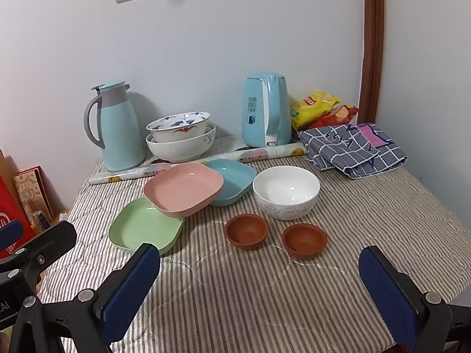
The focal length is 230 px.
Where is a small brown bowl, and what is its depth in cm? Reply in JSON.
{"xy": [304, 241], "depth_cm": 37.0}
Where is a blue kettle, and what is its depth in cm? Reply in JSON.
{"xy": [120, 141], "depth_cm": 53.9}
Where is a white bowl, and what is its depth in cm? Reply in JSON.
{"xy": [285, 191], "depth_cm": 46.7}
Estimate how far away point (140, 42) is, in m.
0.527
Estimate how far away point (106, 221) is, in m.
0.417
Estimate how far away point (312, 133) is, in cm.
60.4
